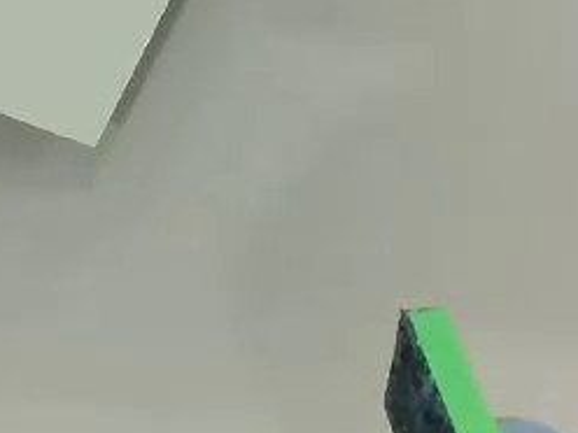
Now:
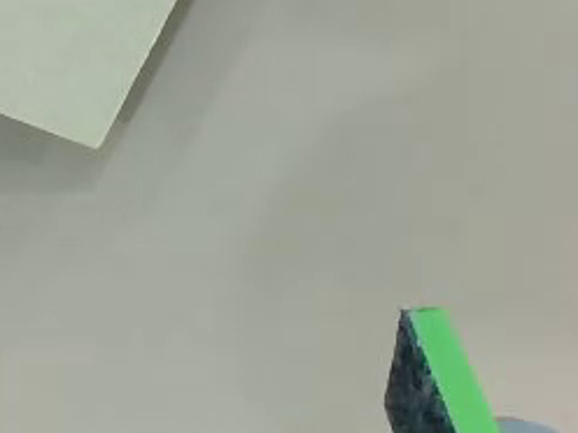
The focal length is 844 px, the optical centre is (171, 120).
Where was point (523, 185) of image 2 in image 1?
[515, 178]
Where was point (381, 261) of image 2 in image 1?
[375, 255]
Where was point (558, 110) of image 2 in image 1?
[548, 104]
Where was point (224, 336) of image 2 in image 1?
[221, 331]
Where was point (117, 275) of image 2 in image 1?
[115, 272]
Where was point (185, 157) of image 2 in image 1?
[180, 154]
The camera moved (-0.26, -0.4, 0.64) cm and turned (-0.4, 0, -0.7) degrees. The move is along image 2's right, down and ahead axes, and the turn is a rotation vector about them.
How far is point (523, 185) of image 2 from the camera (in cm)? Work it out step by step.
Same point in image 1: (515, 178)
Lens distortion: too large to triangulate
Depth by eye ≈ 41.8 cm
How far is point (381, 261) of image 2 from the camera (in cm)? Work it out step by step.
Same point in image 1: (375, 255)
Lens distortion: too large to triangulate
Depth by eye ≈ 41.9 cm
